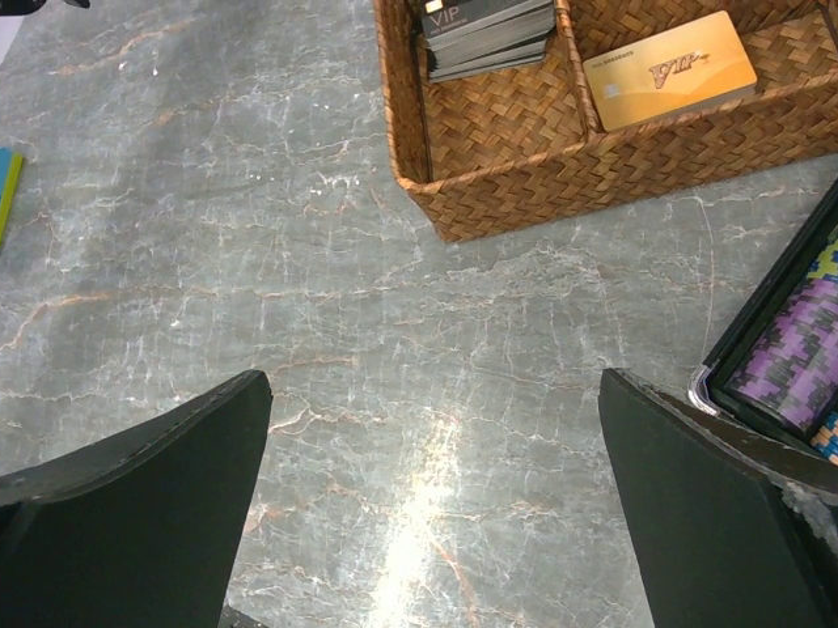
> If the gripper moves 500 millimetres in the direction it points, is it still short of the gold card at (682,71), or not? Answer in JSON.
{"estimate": false}
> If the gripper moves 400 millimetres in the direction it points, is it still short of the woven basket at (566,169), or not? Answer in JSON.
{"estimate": false}
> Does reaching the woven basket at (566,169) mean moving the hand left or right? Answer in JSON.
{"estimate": "right"}
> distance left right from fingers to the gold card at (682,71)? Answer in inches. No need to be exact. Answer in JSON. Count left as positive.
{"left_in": -6}
